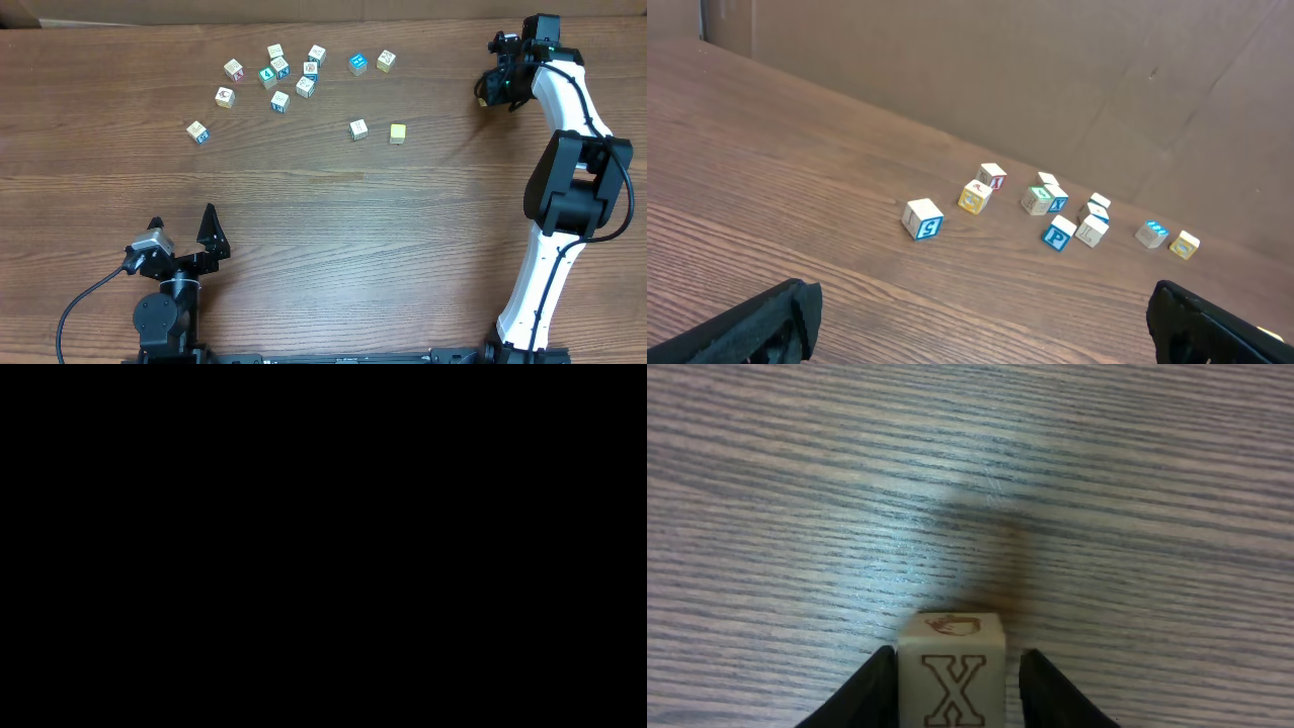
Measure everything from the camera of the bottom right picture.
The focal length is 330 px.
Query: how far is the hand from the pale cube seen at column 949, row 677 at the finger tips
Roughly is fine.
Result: Roughly 1 cm.
